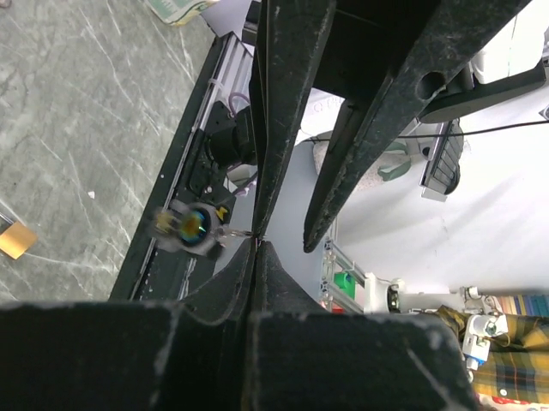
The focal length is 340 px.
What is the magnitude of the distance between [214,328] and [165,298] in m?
0.469

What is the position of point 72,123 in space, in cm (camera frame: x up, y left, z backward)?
(10.2, 24.4, -40.3)

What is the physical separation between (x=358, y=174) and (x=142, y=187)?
411mm

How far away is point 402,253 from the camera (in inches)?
66.16

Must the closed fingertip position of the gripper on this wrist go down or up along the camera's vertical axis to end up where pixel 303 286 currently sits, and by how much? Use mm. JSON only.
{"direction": "down", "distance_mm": 172}

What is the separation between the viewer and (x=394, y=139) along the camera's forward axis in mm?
116

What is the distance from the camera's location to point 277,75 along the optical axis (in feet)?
0.343

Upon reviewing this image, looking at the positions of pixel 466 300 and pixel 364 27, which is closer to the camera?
pixel 364 27

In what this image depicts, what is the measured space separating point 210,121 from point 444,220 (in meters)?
1.140

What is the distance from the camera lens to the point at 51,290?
35.7 centimetres

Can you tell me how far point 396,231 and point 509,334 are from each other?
0.674m

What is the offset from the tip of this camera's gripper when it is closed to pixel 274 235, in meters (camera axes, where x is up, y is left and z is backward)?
(-0.044, -0.007, -0.588)

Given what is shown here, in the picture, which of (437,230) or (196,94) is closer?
(196,94)

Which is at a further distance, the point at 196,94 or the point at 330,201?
the point at 196,94

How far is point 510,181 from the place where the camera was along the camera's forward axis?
1104mm

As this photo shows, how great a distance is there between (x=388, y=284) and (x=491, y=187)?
49.6cm

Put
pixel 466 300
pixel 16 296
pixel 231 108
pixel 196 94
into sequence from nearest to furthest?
pixel 16 296 → pixel 196 94 → pixel 231 108 → pixel 466 300

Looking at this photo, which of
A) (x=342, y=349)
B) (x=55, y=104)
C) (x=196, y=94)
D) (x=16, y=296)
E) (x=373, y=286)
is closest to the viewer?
(x=342, y=349)

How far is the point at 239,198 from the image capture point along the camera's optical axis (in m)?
0.651

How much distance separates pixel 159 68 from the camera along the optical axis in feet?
1.749

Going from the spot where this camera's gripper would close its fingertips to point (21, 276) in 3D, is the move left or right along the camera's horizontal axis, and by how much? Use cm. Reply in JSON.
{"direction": "left", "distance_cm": 25.0}

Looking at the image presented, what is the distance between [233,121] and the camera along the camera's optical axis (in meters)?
0.658

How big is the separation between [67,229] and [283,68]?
1.222 ft

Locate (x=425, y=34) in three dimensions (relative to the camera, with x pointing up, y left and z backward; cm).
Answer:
(4.9, -4.2, -9.3)

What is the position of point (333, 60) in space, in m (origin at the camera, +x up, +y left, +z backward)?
(0.061, -0.025, -0.138)

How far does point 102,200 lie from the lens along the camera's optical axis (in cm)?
42.1

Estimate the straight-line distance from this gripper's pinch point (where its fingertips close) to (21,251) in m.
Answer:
0.303
